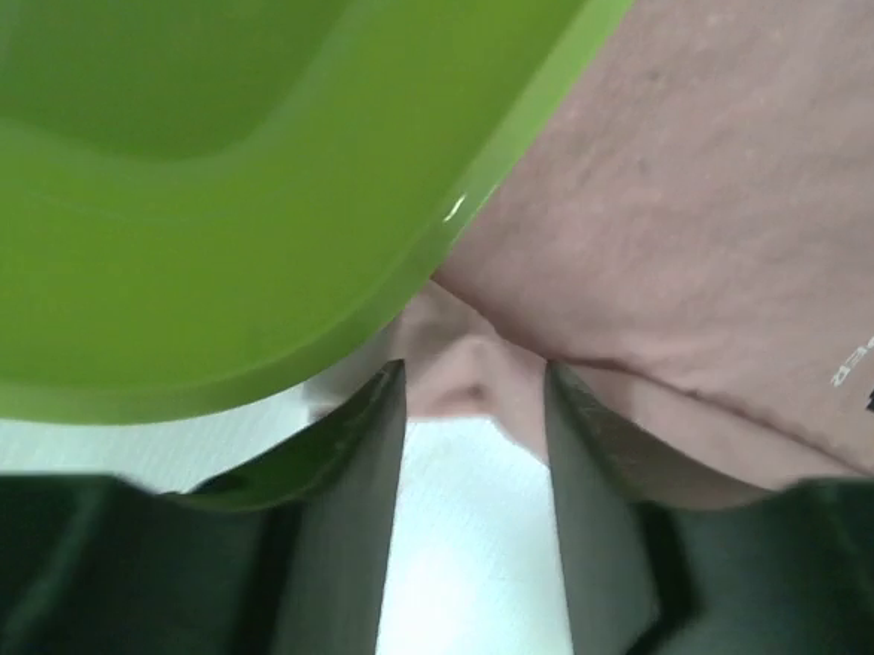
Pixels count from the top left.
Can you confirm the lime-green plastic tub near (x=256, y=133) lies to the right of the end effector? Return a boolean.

False

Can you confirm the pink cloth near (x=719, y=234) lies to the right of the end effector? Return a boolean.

True

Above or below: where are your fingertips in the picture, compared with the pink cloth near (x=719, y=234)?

Below.

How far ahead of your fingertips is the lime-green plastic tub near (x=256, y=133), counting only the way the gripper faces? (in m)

Roughly 0.053 m.

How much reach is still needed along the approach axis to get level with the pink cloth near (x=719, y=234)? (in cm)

Roughly 8.9 cm.

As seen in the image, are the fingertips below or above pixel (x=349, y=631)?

Above.

